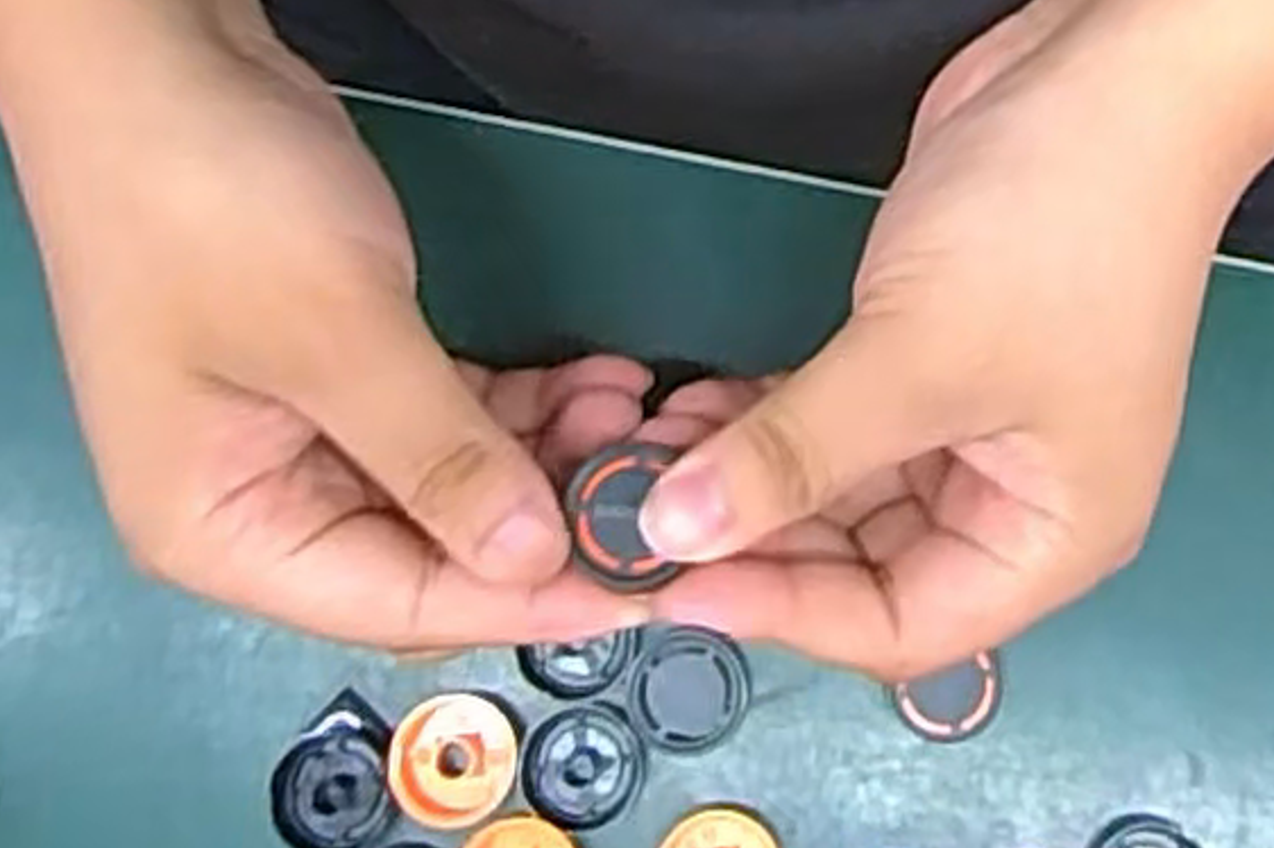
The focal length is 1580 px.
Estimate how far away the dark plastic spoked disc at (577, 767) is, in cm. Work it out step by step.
Edges: (583, 703), (583, 832)
True size ≈ 2.7 cm
Size in the image = 832 − 703 = 129 px
Distance from the camera = focal length × true size ÷ size in the image = 1580 × 2.7 ÷ 129 = 33.1 cm
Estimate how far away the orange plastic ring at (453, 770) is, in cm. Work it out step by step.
Edges: (455, 691), (454, 832)
True size ≈ 3.0 cm
Size in the image = √((455 − 454)² + (832 − 691)²) = 141 px
Distance from the camera = focal length × true size ÷ size in the image = 1580 × 3.0 ÷ 141 = 33.6 cm
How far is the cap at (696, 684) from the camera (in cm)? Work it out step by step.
Edges: (627, 691), (751, 691)
True size ≈ 2.6 cm
Size in the image = 751 − 627 = 124 px
Distance from the camera = focal length × true size ÷ size in the image = 1580 × 2.6 ÷ 124 = 33.1 cm
